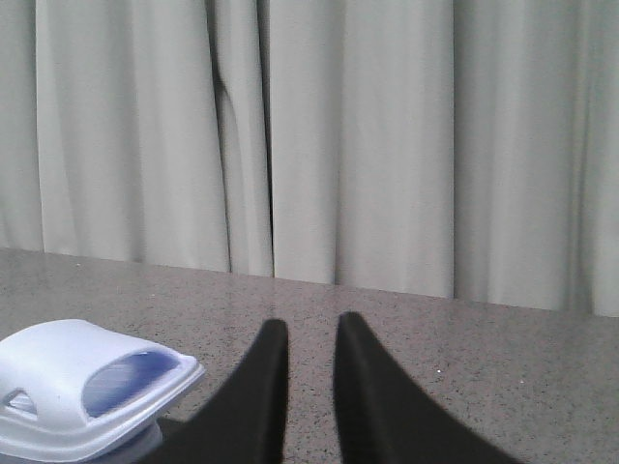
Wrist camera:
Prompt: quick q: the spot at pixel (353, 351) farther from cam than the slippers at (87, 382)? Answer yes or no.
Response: no

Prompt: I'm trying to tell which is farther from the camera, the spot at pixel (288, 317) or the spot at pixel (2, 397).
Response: the spot at pixel (288, 317)

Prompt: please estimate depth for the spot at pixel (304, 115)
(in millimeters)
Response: roughly 658 millimetres

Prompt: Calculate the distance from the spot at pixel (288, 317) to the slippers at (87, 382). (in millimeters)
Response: roughly 320 millimetres

